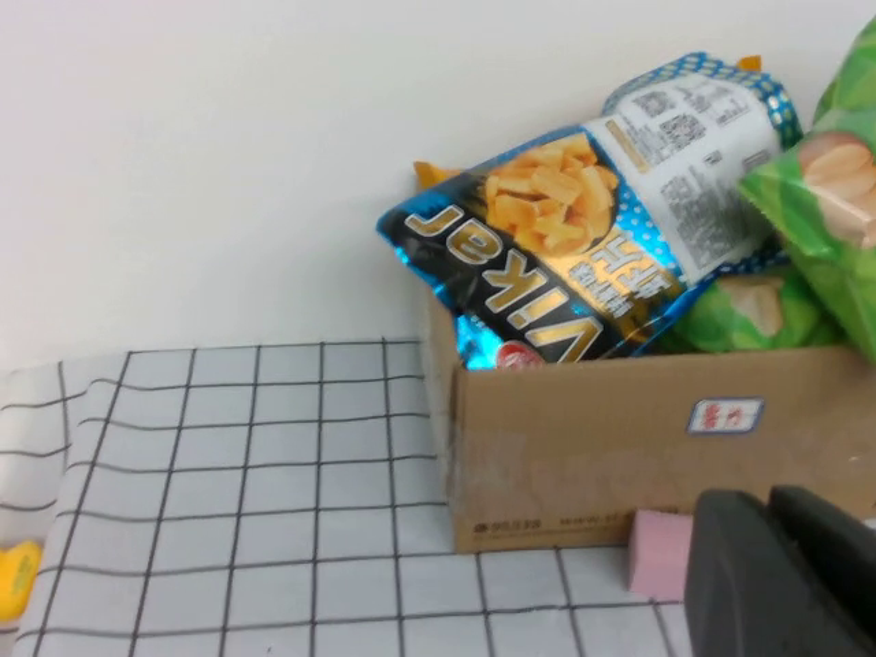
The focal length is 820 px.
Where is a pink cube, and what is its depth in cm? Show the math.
Position in the image: (660, 550)
Edge pixels: (653, 596), (663, 514)
Size in the image = sqrt((663 - 653)**2 + (596 - 514)**2) = 83 px
Real size ~ 4.7 cm
Depth = focal length * real size / size in the image = 820 * 4.7 / 83 = 46.4 cm
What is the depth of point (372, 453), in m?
0.569
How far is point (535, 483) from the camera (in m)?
0.460
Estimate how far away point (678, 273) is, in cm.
44.6
